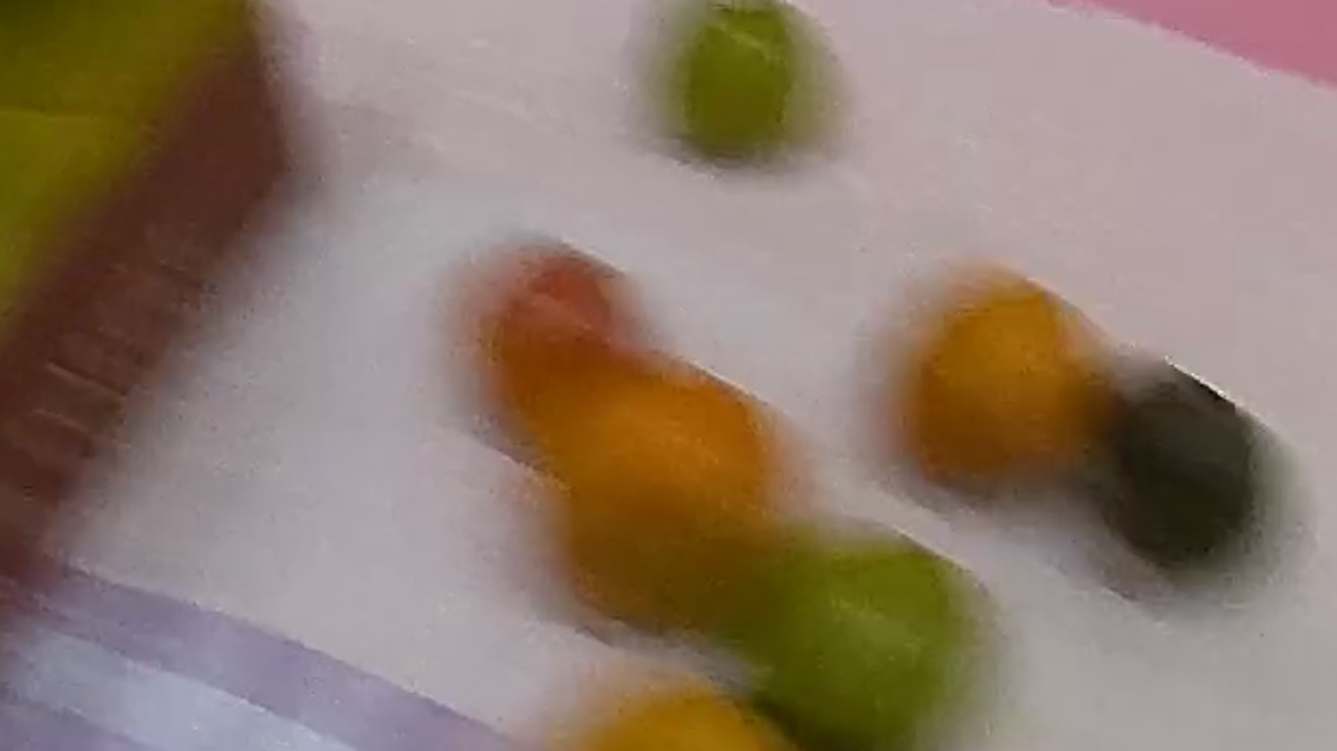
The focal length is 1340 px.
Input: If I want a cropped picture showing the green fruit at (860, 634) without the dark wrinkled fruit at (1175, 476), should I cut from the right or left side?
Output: Right
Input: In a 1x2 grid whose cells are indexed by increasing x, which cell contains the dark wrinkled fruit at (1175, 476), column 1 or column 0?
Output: Column 1
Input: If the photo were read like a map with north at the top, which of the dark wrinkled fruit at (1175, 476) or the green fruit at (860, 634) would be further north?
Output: The dark wrinkled fruit
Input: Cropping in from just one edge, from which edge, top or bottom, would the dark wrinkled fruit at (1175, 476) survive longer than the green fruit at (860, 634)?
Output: Bottom
